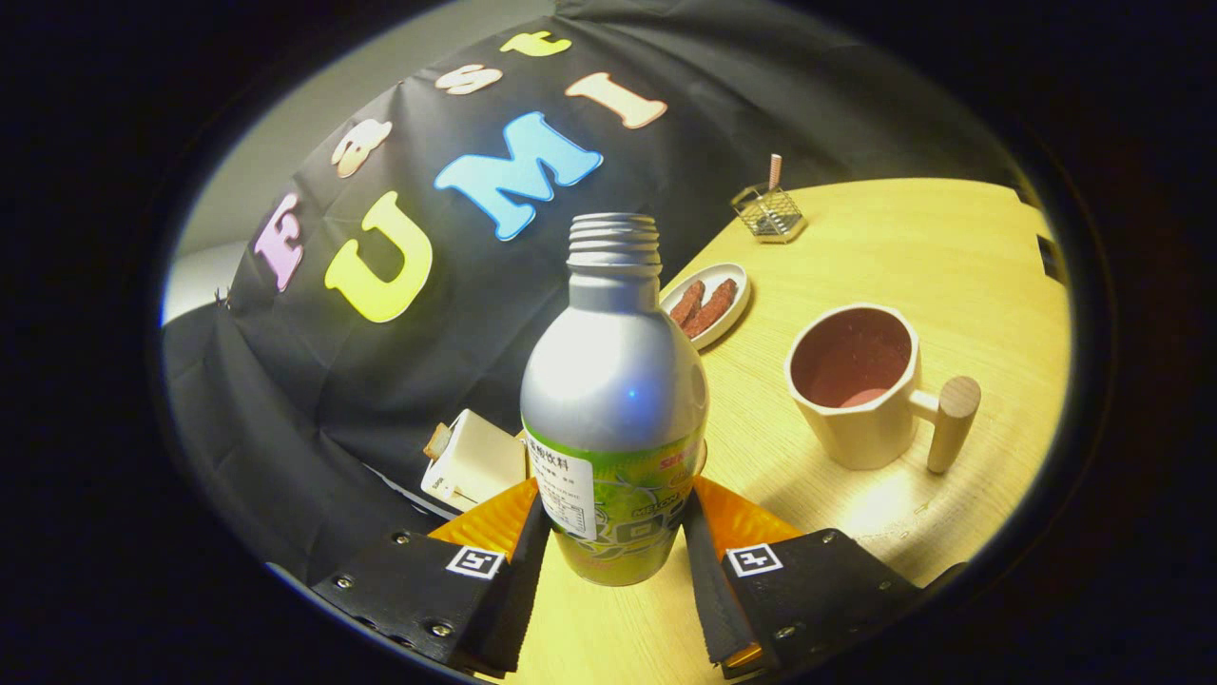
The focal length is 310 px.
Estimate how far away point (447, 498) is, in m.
0.373
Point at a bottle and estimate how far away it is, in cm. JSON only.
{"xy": [613, 400], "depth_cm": 8.1}
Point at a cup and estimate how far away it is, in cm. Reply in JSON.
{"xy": [871, 385], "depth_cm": 18.2}
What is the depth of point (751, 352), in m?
0.355
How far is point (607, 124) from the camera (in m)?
0.609
